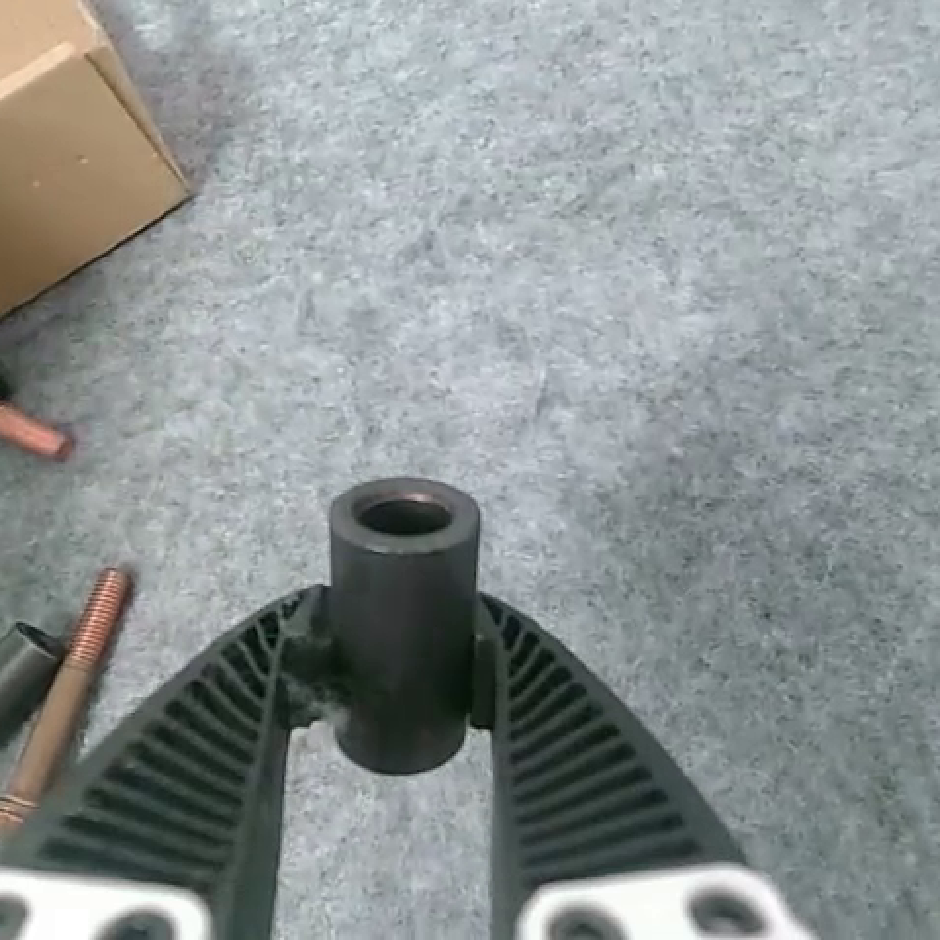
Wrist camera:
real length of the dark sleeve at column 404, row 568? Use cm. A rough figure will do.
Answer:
~4 cm.
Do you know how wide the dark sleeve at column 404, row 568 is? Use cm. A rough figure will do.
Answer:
~2 cm.
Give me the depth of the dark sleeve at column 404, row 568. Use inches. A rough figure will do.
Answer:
~4 in.
